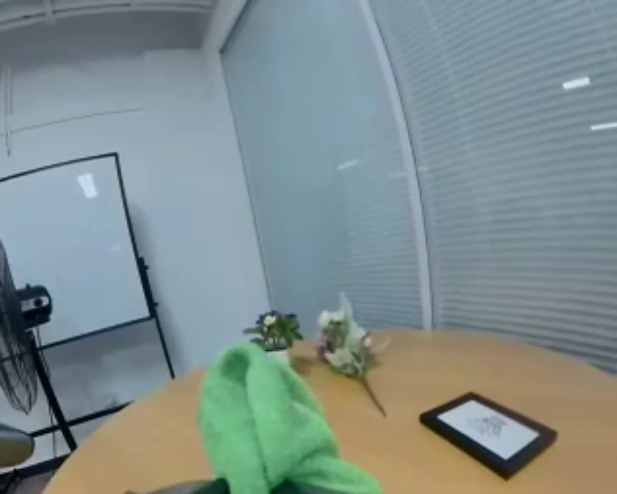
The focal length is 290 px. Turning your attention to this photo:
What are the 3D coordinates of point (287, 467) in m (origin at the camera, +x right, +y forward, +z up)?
(-0.005, 0.086, -0.079)

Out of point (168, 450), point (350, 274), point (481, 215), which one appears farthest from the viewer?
point (350, 274)

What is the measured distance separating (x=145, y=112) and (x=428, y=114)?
168.7cm

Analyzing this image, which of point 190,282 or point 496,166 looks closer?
point 496,166

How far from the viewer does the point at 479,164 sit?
72.4 centimetres

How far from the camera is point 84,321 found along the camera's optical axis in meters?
1.177

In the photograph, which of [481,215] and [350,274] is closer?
[481,215]

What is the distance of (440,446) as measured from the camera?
1.019ft

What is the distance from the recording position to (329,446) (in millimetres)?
98

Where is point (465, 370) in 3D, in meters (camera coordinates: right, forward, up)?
(0.313, 0.514, -0.218)

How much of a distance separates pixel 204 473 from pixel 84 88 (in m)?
2.279

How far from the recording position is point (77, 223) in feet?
4.073

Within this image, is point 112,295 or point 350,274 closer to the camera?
point 350,274

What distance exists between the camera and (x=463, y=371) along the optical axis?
1.674 ft

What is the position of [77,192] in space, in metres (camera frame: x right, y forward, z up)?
(-1.134, 1.263, 0.348)

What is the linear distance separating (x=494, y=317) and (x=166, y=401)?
825mm

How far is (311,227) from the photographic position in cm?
132.9

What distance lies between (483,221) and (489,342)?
29.6cm

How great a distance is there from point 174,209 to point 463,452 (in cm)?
174.9

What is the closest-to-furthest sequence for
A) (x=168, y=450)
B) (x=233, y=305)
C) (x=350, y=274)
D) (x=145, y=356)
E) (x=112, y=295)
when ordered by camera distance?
1. (x=168, y=450)
2. (x=350, y=274)
3. (x=112, y=295)
4. (x=145, y=356)
5. (x=233, y=305)

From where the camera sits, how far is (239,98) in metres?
1.745

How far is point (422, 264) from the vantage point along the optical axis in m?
0.873

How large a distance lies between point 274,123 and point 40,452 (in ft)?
7.730
